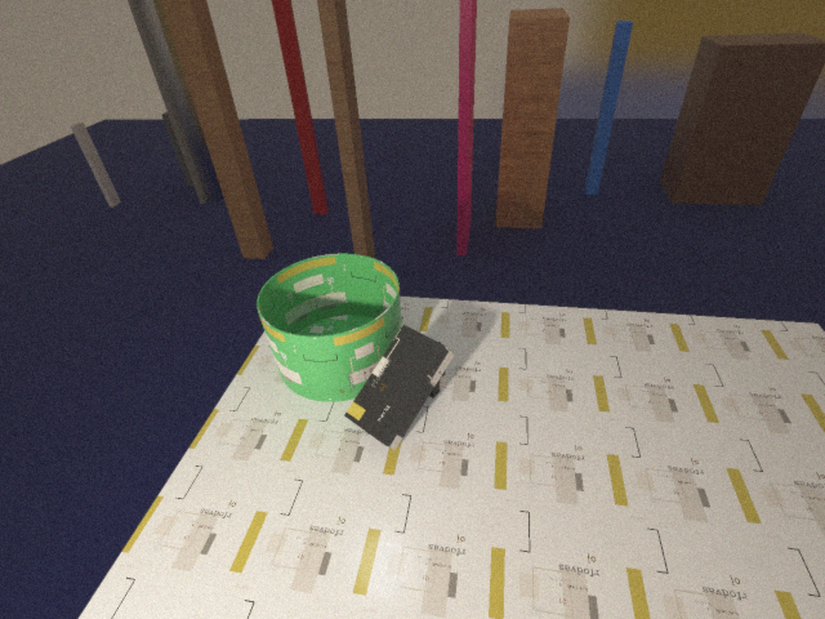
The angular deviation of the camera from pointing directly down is 52 degrees.
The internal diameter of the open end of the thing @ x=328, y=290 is 0.237m.
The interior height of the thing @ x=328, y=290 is 0.148m.
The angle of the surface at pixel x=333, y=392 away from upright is 1 degree.
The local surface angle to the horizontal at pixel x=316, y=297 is 89 degrees.
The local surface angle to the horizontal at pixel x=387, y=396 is 30 degrees.
